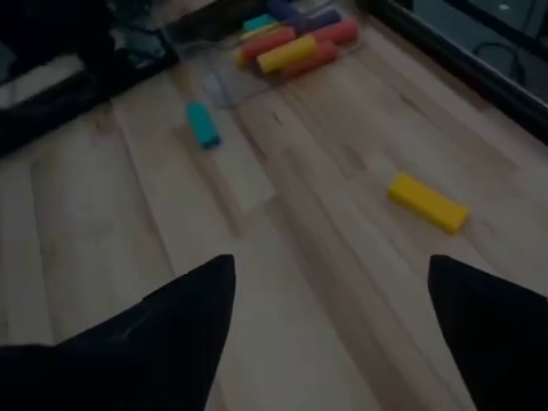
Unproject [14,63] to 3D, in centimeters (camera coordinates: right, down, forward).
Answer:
(-54.9, -30.1, 82.5)

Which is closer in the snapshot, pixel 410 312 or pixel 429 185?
pixel 410 312

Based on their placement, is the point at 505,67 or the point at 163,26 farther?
the point at 505,67

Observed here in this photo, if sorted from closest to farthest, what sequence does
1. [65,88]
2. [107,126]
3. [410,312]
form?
[410,312]
[107,126]
[65,88]

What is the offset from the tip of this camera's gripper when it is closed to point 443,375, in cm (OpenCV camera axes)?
(11.4, 11.3, 17.1)

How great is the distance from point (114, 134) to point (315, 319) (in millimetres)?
384

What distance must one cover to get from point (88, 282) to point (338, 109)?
0.344m

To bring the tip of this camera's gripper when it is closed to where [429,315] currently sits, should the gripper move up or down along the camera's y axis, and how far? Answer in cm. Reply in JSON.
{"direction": "down", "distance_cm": 7.3}

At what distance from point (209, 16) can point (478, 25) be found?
1.563m

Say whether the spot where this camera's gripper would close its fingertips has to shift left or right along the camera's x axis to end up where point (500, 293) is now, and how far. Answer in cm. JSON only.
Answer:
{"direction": "right", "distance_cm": 3.0}

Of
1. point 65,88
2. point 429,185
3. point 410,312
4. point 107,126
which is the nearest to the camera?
point 410,312

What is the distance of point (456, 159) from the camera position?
14.62 inches

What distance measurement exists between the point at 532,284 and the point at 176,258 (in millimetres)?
334

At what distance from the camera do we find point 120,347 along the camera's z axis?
0.193ft

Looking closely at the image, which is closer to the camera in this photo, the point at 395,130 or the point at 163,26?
the point at 395,130

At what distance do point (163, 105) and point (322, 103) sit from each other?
22.9cm

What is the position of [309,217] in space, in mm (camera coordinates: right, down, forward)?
(38, 12, 382)

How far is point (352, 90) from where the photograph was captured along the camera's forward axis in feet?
1.504

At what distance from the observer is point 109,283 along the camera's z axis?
0.406 metres

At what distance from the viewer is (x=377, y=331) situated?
0.309 metres

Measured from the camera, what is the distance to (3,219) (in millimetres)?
499

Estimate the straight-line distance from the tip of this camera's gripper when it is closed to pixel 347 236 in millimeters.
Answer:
257

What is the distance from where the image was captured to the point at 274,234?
1.254 ft

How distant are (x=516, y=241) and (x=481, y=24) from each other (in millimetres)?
1750

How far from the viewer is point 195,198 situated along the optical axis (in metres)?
0.435

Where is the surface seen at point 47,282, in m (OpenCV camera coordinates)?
(-0.250, 0.085, 0.428)

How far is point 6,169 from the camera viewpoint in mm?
552
